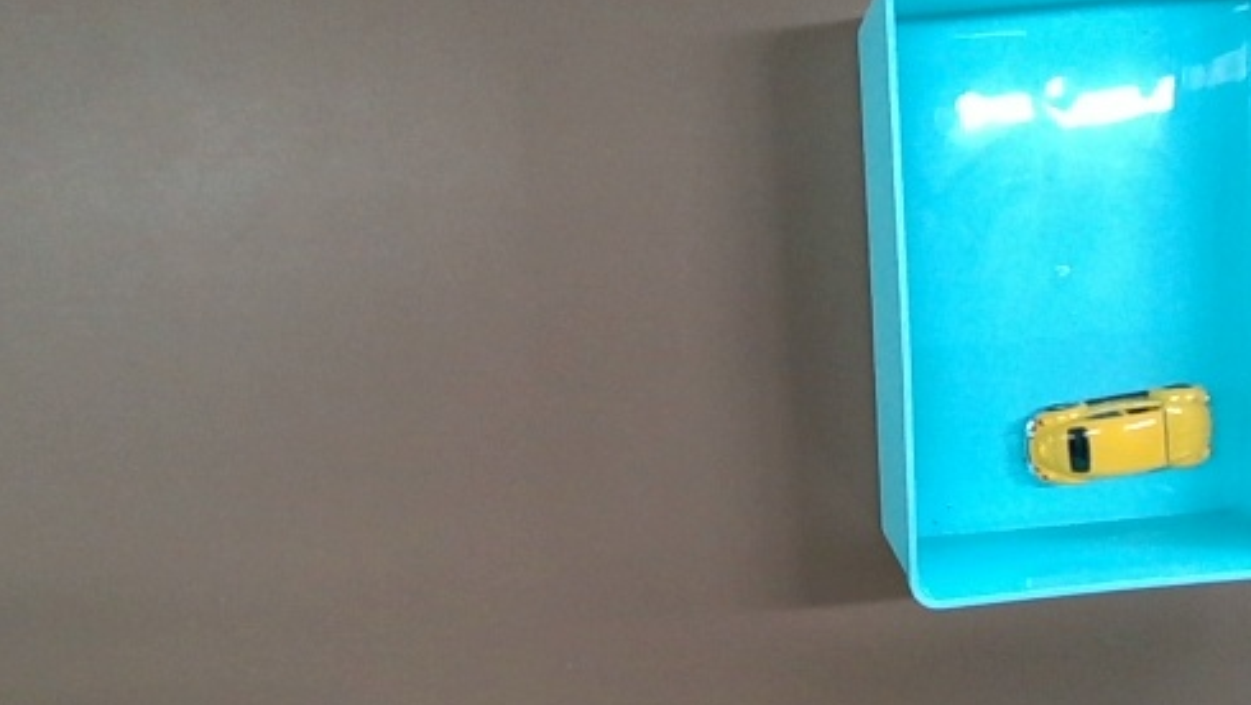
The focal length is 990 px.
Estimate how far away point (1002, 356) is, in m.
0.581
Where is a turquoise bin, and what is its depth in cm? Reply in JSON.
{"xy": [1134, 111], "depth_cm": 55.7}
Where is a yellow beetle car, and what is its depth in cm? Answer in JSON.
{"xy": [1145, 430], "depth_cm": 55.7}
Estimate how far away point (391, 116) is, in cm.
55.1
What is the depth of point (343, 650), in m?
0.607
